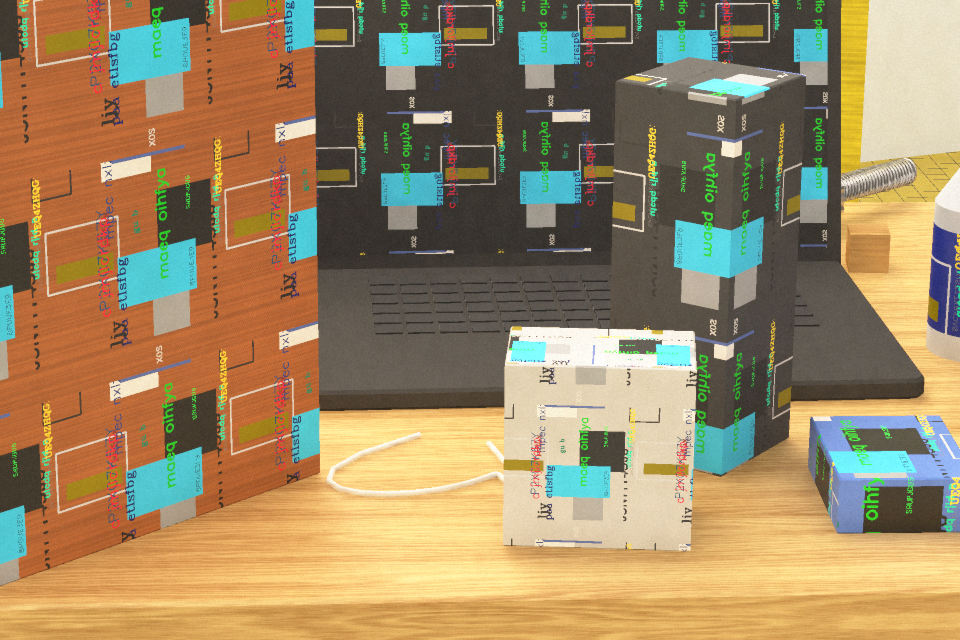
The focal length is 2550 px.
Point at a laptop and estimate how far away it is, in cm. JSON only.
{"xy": [523, 186], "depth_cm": 161.3}
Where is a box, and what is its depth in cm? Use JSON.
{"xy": [886, 473], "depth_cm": 123.7}
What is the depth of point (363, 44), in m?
1.597
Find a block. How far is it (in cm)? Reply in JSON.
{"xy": [867, 248], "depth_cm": 164.6}
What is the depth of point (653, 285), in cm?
130.3
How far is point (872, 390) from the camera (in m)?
1.418
